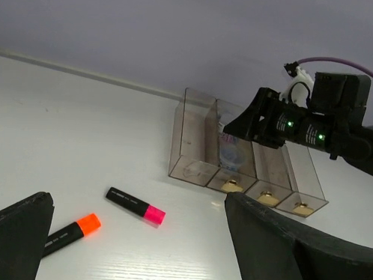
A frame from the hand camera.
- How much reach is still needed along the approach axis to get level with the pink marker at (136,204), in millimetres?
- Looks like 177 millimetres.
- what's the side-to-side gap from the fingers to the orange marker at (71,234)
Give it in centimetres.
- Should be 10.8 centimetres to the left.
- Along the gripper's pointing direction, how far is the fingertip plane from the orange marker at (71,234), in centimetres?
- 11.0 centimetres ahead.
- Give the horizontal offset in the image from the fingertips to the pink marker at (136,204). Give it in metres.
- 0.015 metres to the left or so.
